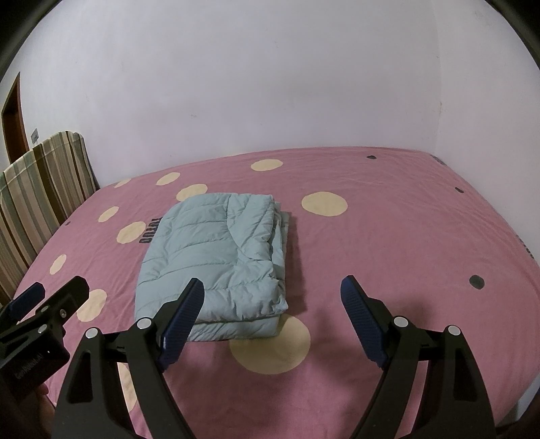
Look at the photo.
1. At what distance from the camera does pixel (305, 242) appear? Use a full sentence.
Pixel (305, 242) has a depth from the camera of 38.1 cm.
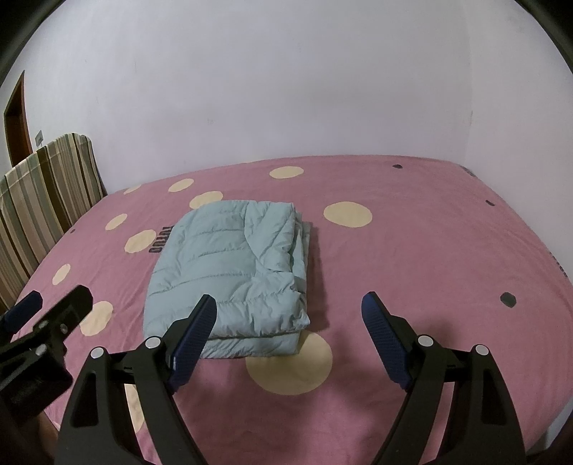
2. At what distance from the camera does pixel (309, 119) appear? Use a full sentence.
Pixel (309, 119) has a depth from the camera of 69.5 cm.
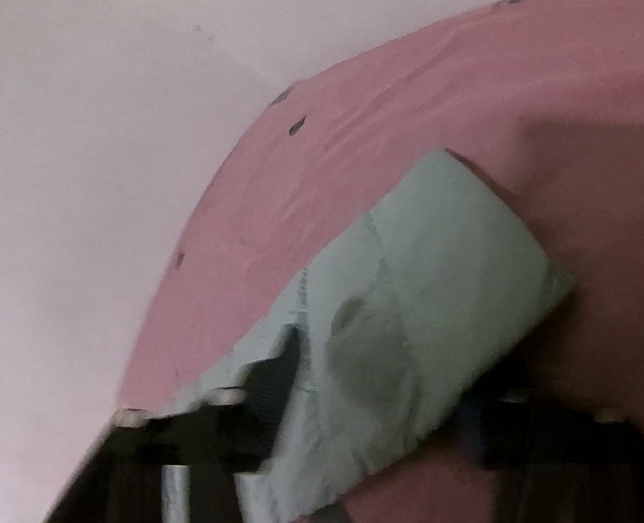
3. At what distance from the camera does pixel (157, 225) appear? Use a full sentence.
Pixel (157, 225) has a depth from the camera of 73.2 cm.
